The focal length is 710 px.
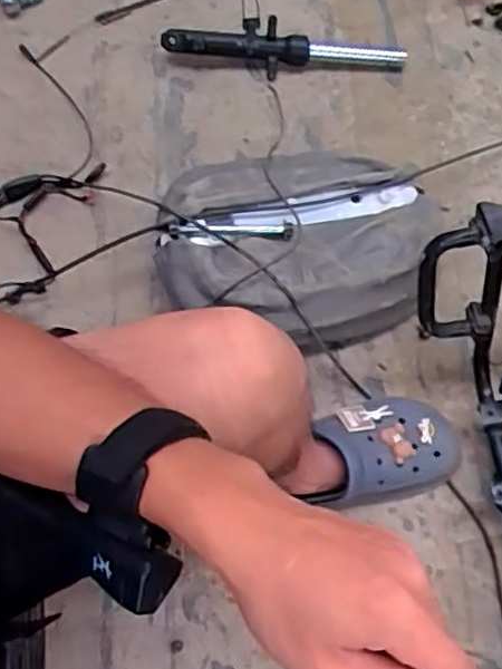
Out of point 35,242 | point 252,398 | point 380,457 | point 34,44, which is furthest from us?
point 34,44

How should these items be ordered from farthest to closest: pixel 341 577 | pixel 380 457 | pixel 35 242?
pixel 35 242 → pixel 380 457 → pixel 341 577

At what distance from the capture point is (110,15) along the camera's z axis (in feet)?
3.25

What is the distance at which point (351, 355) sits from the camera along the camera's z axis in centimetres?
87.5

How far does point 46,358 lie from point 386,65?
2.527 feet

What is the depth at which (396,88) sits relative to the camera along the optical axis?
981mm

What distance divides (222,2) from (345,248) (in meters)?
0.43

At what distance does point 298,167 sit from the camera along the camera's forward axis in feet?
2.86

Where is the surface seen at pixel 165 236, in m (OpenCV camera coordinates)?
(-0.100, -0.115, 0.835)

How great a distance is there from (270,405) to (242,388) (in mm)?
29

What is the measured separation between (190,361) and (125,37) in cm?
73.8

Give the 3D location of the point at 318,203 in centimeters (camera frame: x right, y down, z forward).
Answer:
(8.3, -16.1, 86.6)

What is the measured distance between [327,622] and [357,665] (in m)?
0.02

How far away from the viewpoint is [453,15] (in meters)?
1.02

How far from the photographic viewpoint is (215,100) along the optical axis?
0.97 metres

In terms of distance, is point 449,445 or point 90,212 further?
point 90,212

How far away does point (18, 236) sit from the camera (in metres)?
0.91

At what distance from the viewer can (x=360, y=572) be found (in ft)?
1.00

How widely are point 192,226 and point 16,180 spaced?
0.27 meters

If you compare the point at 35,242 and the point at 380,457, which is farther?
the point at 35,242

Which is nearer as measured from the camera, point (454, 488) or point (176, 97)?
point (454, 488)

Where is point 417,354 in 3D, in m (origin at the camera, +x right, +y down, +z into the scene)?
(0.207, 0.024, 0.876)

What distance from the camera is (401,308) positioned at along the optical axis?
858 millimetres
